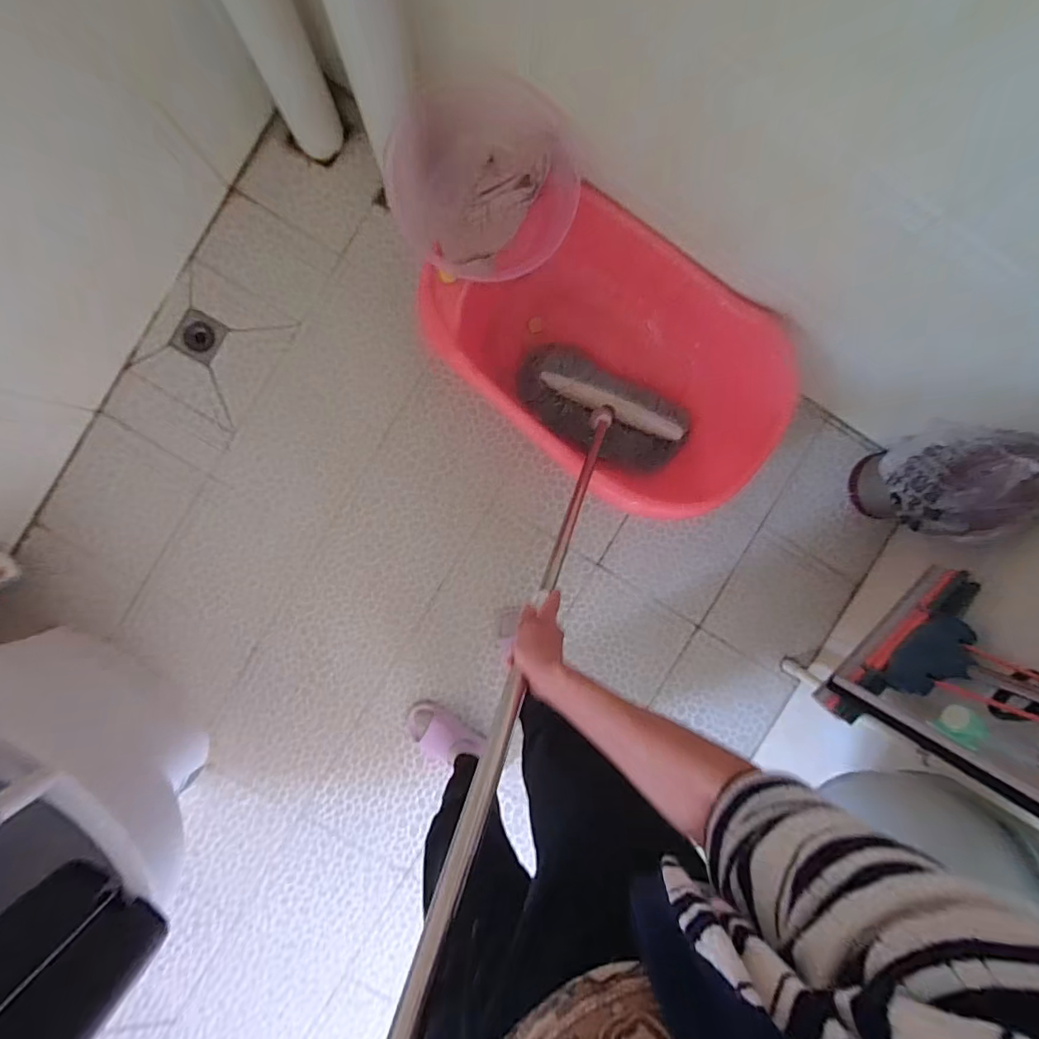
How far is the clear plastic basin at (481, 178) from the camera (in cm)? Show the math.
Edges: (482, 75), (481, 283)
Actual size ≈ 37.4 cm
Size in pixels = √((482 - 481)² + (283 - 75)²) = 208 px
Focal length ≈ 500 px
Distance = focal length · actual size / size in pixels = 500 · 37.4 / 208 = 89.9 cm
